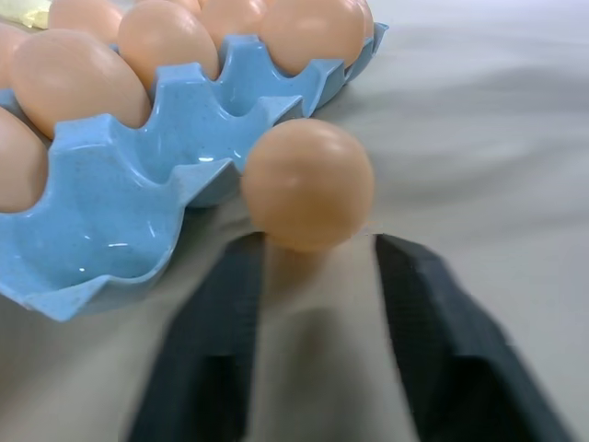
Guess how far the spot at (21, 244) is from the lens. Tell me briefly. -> Roughly 102 millimetres from the viewpoint.
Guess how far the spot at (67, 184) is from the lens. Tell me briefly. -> Roughly 112 millimetres from the viewpoint.
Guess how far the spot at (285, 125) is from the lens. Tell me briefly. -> Roughly 114 millimetres from the viewpoint.
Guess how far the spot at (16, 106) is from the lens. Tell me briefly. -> Roughly 124 millimetres from the viewpoint.
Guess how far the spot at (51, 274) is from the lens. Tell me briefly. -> Roughly 104 millimetres from the viewpoint.
